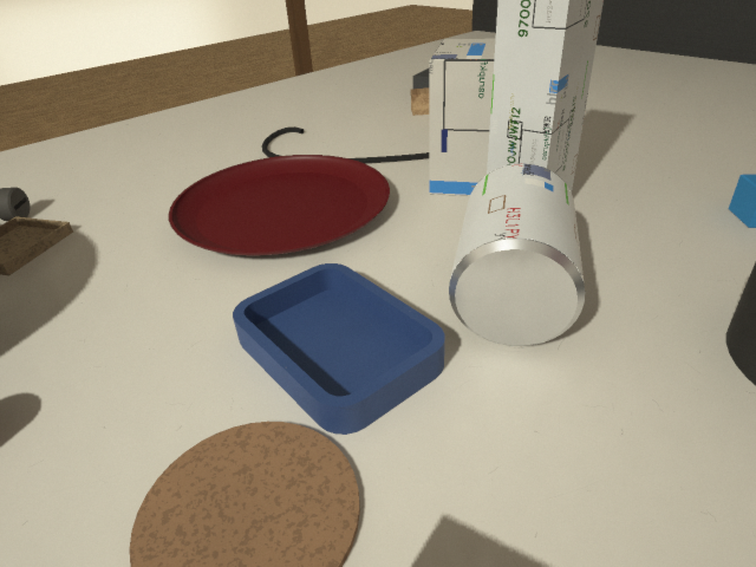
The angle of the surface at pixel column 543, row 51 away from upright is 0°.
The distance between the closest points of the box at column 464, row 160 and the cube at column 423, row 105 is 16 cm.
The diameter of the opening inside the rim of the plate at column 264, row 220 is 19 cm.
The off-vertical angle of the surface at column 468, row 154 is 0°.
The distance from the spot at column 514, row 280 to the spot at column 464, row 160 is 21 cm.
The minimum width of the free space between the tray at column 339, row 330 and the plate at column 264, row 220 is 4 cm.
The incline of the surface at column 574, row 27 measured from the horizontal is 90°.
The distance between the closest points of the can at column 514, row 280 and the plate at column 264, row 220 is 8 cm.
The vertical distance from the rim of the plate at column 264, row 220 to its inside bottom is 1 cm.
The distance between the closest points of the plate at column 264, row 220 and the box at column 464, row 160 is 4 cm.
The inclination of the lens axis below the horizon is 35°.
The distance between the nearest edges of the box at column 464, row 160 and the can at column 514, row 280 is 9 cm.
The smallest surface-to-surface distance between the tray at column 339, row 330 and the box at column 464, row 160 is 16 cm.
